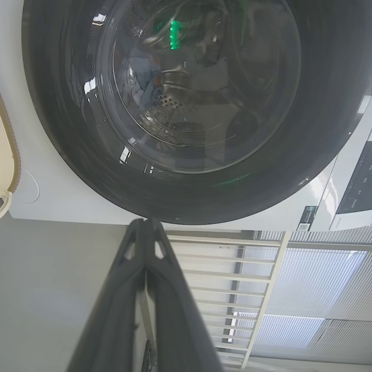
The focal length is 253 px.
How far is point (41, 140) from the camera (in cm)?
45.0
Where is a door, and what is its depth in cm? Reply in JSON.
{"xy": [70, 155], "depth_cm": 40.7}
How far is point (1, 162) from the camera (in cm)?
44.7
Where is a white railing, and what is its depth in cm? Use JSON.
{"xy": [234, 279], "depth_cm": 149.6}
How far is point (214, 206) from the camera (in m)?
0.427
